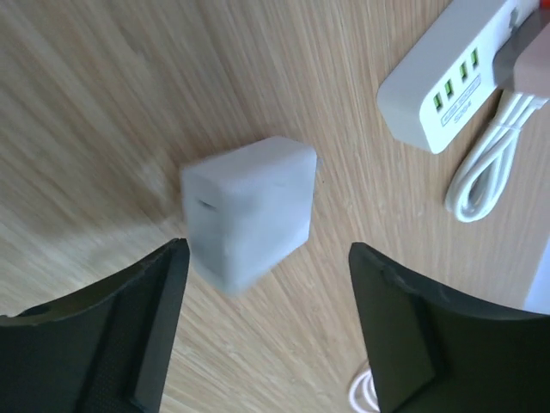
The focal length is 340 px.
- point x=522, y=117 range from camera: 263mm.
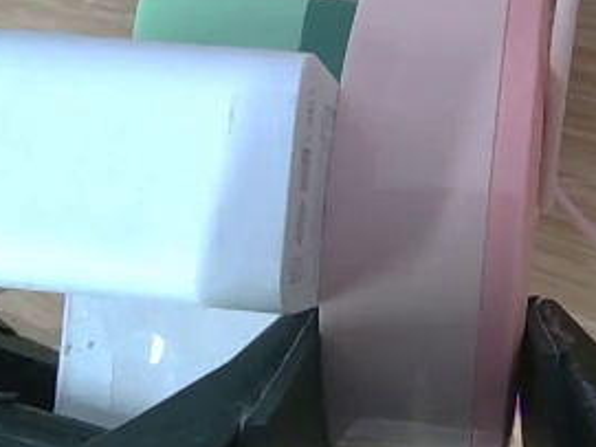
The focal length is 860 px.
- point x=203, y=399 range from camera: 99mm.
